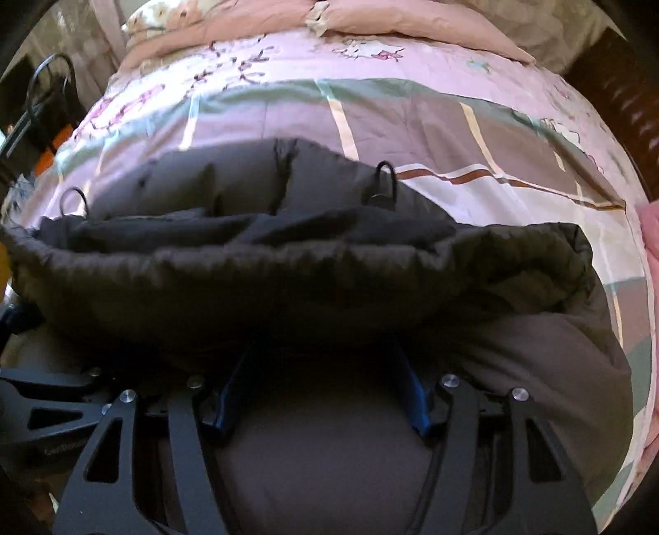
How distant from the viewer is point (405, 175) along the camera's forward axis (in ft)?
0.775

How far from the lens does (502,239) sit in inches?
3.25

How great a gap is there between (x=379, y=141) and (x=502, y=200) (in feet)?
0.506

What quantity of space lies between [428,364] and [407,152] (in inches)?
9.59

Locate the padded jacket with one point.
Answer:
(288, 280)

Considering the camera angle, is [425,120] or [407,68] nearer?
[425,120]

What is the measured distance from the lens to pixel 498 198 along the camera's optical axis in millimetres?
225

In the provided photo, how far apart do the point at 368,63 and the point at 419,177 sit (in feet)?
0.946

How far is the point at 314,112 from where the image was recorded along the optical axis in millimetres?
276

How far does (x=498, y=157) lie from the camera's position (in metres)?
0.248

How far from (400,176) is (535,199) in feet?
0.610

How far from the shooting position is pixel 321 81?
0.305 meters

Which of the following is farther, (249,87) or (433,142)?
(249,87)

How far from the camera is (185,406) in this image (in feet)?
0.177

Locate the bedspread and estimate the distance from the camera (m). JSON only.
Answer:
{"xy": [411, 115], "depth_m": 0.269}

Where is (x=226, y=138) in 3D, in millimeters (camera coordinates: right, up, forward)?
(-121, 160, 261)

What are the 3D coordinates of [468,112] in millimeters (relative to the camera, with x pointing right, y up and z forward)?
(210, 232, 276)

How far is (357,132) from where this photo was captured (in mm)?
262

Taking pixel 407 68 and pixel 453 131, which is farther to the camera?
pixel 407 68
